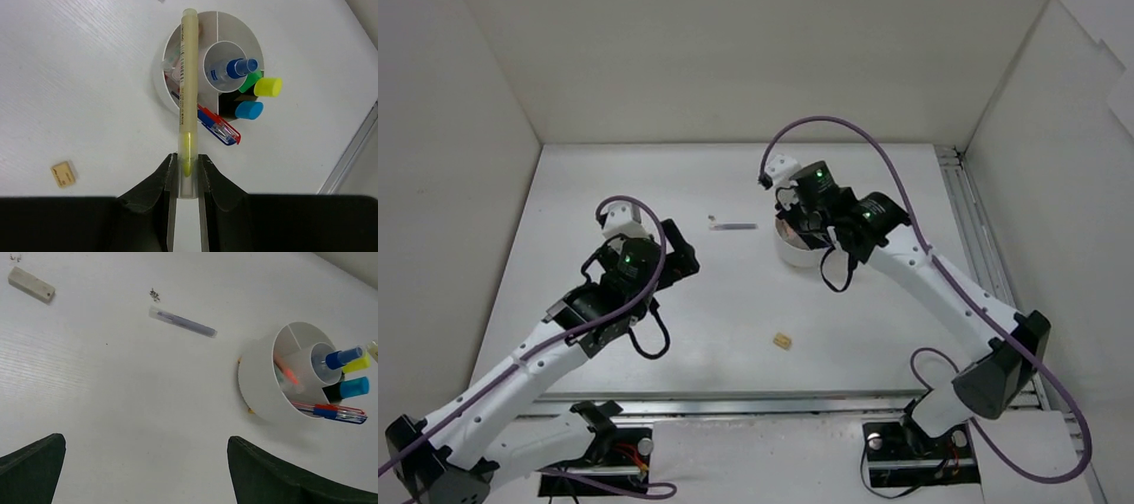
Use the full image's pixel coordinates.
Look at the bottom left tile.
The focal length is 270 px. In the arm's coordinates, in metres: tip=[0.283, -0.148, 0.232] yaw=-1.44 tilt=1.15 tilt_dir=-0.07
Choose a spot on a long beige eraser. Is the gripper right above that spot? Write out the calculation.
Long beige eraser: at (31, 283)
Going straight down, the gripper lands at: (81, 457)
Offset right in the image ≈ -0.080 m
Offset up in the image ≈ 0.217 m
Image right, in the arm's axes = (cos(yaw), sin(yaw)) = (cos(-1.44), sin(-1.44)) = (0.130, -0.991)
Image up, in the arm's axes = (-sin(yaw), cos(yaw)) = (0.991, 0.130)
Move = offset right * image right + offset up * image up = -0.080 * (0.130, -0.991) + 0.217 * (0.991, 0.130) = (0.205, 0.107) m
Goal = tip + move = (0.283, -0.148) + (0.205, 0.107) = (0.488, -0.041) m
Length of the move = sqrt(0.205^2 + 0.107^2) = 0.231 m
Lined up (within 0.02 m)? 0.231 >= 0.02, so no
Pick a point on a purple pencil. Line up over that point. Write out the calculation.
Purple pencil: at (183, 322)
Going straight down, the gripper lands at: (81, 457)
Offset right in the image ≈ 0.139 m
Offset up in the image ≈ 0.213 m
Image right, in the arm's axes = (cos(yaw), sin(yaw)) = (cos(-1.44), sin(-1.44)) = (0.130, -0.991)
Image up, in the arm's axes = (-sin(yaw), cos(yaw)) = (0.991, 0.130)
Move = offset right * image right + offset up * image up = 0.139 * (0.130, -0.991) + 0.213 * (0.991, 0.130) = (0.229, -0.110) m
Goal = tip + move = (0.283, -0.148) + (0.229, -0.110) = (0.512, -0.258) m
Length of the move = sqrt(0.229^2 + (-0.110)^2) = 0.254 m
Lined up before moving (within 0.02 m)? 0.254 >= 0.02, so no
